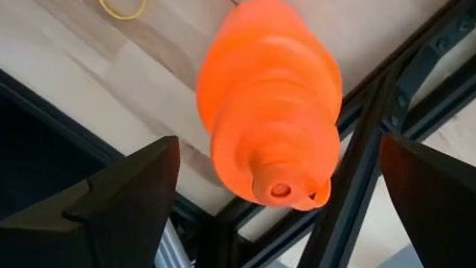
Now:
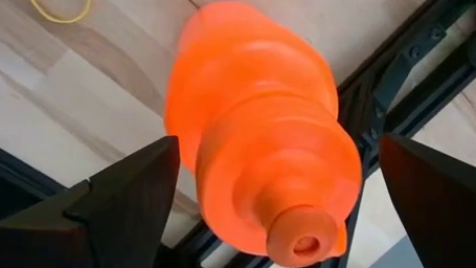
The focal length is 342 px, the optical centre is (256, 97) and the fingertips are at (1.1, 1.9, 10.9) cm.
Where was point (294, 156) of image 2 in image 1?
[280, 126]
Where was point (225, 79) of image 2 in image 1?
[242, 67]
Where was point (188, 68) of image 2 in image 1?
[215, 58]
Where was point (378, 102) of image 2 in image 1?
[402, 90]
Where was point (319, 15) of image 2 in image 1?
[348, 8]
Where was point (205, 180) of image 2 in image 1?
[215, 141]
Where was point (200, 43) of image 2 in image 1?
[226, 37]
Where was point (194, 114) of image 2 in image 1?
[216, 95]
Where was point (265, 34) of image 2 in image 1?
[280, 30]
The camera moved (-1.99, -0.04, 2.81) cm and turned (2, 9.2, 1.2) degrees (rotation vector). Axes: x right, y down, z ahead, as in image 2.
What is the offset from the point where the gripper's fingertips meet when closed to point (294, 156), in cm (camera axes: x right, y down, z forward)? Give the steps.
In image 1: (280, 126)
Lens distortion: small
Without the rotation = (280, 126) rotated by (-2, -9.2, -1.2) degrees = (226, 138)
Shift in x = 226 - 294 = -68 px
Pixels from centre = 226 - 256 = -30 px
Depth = (focal length * move right - pixels from centre * move ahead) / shift = (342 * (-1.99) - (-30) * 2.81) / (-68) = (-680.58 - (-84.3)) / (-68) = -596.28 / (-68) = 8.8 cm
Right of the camera = (x - centre x) * depth / focal length = (294 - 256) * 8.8 / 342 = 1.0 cm
Down from the camera = (y - centre y) * depth / focal length = (156 - 97) * 8.8 / 342 = 1.5 cm
From the fingertips = (right, down, depth) - fingertips = (1.0, 1.5, 8.8) - (1.1, 1.9, 10.9) = (-0.1, -0.4, -2.1) cm
Would closing now pinch that exact spot? maybe
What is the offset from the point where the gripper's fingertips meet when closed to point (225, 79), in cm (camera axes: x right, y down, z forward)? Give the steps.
In image 1: (242, 67)
Lens distortion: small
Without the rotation = (242, 67) rotated by (-2, -9.2, -1.2) degrees = (186, 79)
Shift in x = 186 - 225 = -39 px
Pixels from centre = 186 - 256 = -70 px
Depth = (focal length * move right - pixels from centre * move ahead) / shift = (342 * (-1.99) - (-70) * 2.81) / (-39) = (-680.58 - (-196.7)) / (-39) = -483.88 / (-39) = 12.4 cm
Right of the camera = (x - centre x) * depth / focal length = (225 - 256) * 12.4 / 342 = -1.1 cm
Down from the camera = (y - centre y) * depth / focal length = (79 - 97) * 12.4 / 342 = -0.7 cm
From the fingertips = (right, down, depth) - fingertips = (-1.1, -0.7, 12.4) - (1.1, 1.9, 10.9) = (-2.2, -2.6, 1.5) cm
Would closing now pinch that exact spot? no
